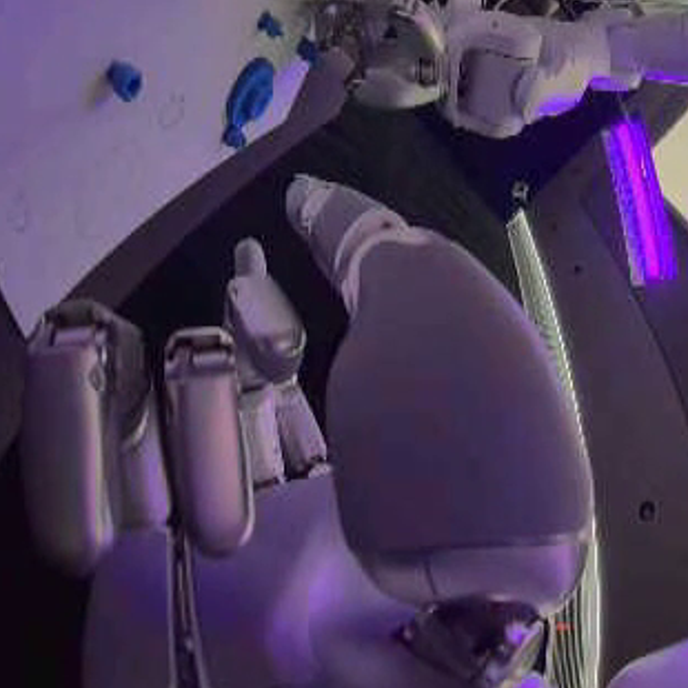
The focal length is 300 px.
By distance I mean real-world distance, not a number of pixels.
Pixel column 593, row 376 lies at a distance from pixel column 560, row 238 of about 0.996 metres.
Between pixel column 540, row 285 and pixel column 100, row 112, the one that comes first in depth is pixel column 100, row 112.
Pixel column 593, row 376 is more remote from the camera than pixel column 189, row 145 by 1.043 metres.
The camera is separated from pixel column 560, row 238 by 1.833 metres.
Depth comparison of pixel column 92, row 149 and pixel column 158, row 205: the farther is pixel column 158, row 205.
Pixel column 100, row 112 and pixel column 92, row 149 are 0.020 metres apart.
